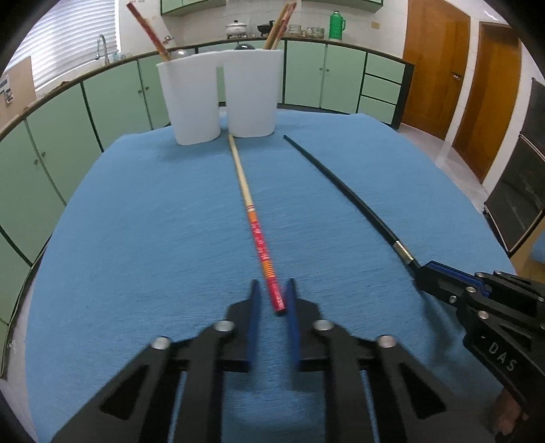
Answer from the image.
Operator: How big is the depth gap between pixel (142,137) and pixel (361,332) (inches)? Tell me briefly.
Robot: 7.1 in, approximately.
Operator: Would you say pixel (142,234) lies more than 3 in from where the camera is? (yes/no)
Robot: yes
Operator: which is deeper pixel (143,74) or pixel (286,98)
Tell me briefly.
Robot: Pixel (286,98) is farther.
